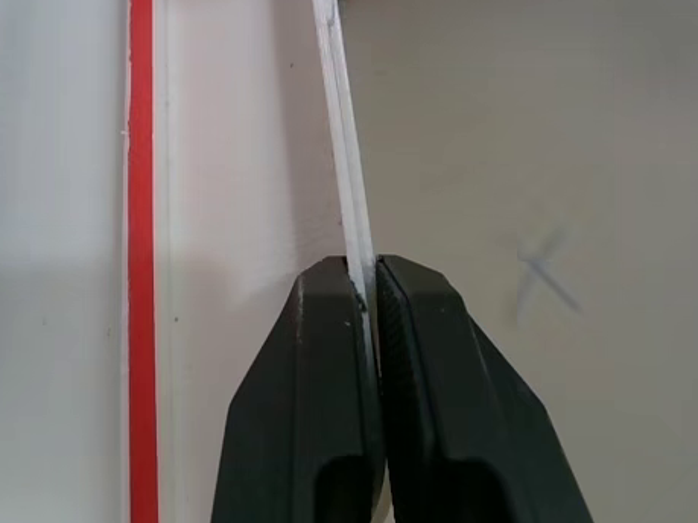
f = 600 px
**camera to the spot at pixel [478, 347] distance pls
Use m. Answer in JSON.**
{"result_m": 0.071}

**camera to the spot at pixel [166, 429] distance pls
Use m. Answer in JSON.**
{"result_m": 0.109}

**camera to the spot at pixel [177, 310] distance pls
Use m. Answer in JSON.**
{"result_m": 0.119}

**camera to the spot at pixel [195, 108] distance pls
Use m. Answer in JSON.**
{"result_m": 0.140}

